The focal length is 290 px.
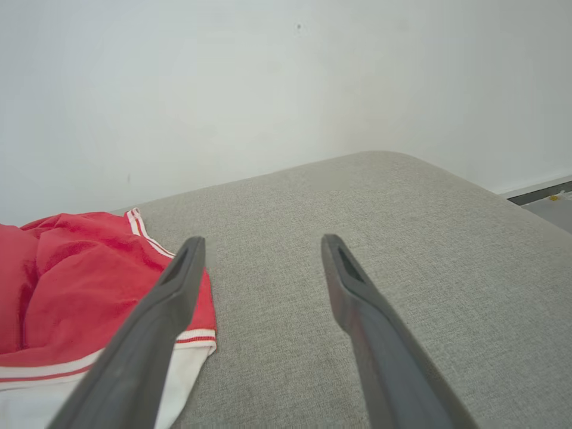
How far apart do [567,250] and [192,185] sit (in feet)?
1.85

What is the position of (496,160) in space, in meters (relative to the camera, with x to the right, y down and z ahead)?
(0.515, -0.131, 0.737)

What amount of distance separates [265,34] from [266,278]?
46.5cm

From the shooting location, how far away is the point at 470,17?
58.4cm

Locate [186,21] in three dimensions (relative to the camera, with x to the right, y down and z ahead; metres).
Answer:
(-0.164, -0.319, 0.494)

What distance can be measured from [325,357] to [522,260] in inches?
7.02

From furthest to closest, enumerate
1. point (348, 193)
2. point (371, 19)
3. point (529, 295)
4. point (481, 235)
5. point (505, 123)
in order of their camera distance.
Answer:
point (505, 123), point (371, 19), point (348, 193), point (481, 235), point (529, 295)

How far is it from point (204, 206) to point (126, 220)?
95 millimetres

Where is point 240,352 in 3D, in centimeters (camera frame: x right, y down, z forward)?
(-3.0, 9.3, 18.9)

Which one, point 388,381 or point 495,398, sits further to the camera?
point 495,398

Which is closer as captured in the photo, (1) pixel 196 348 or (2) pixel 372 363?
(2) pixel 372 363

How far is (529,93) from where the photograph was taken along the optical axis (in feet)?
2.23

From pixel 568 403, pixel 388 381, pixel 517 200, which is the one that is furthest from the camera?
pixel 517 200

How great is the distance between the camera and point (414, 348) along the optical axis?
0.215ft

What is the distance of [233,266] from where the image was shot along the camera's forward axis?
0.26 meters

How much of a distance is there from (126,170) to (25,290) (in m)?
0.40

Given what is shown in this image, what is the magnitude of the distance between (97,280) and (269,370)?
155mm

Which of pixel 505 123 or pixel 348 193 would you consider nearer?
pixel 348 193

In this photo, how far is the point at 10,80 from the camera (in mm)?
463

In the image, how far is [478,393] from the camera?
153 mm

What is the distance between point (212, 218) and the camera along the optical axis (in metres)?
0.34

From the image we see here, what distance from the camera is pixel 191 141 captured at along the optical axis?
1.864 feet

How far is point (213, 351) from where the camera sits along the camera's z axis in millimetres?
190
